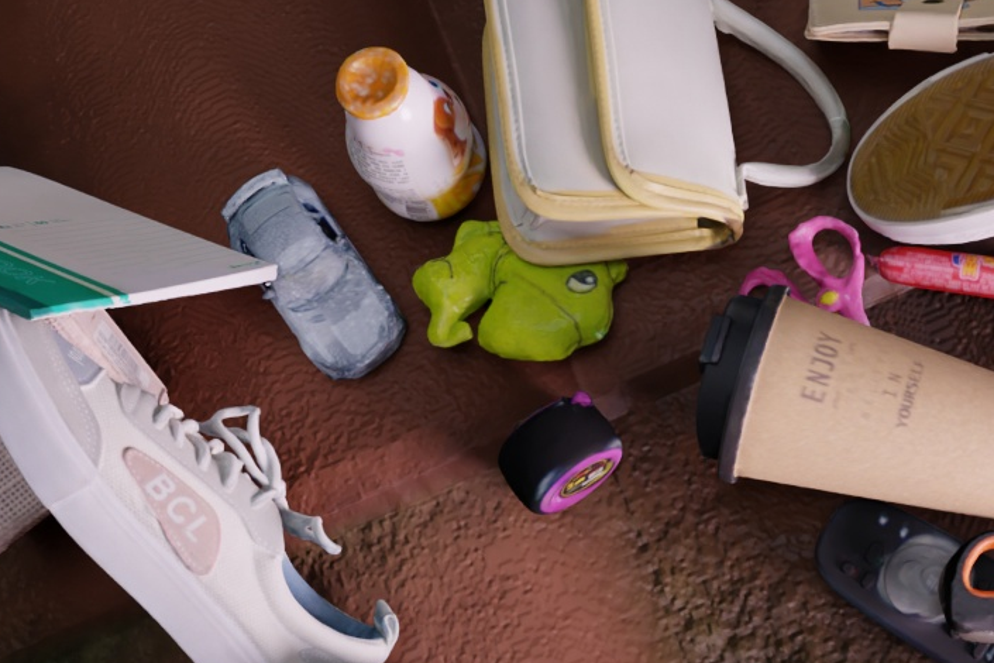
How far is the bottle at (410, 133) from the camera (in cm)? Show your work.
Opposite edges: (362, 48), (452, 216)
Real size: about 9.4 cm
Size in the image = sqrt((452 - 362)^2 + (216 - 48)^2) = 191 px
Focal length: about 1290 px
Distance from the camera = focal length * real size / size in the image = 1290 * 9.4 / 191 = 63.5 cm
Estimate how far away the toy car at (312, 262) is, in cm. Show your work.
Opposite edges: (246, 182), (378, 367)
Real size: about 11.8 cm
Size in the image = sqrt((378 - 246)^2 + (367 - 182)^2) = 227 px
Distance from the camera = focal length * real size / size in the image = 1290 * 11.8 / 227 = 67.1 cm
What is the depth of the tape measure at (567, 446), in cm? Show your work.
Opposite edges: (512, 490), (608, 418)
Real size: about 5.7 cm
Size in the image = sqrt((608 - 512)^2 + (490 - 418)^2) = 120 px
Distance from the camera = focal length * real size / size in the image = 1290 * 5.7 / 120 = 61.3 cm
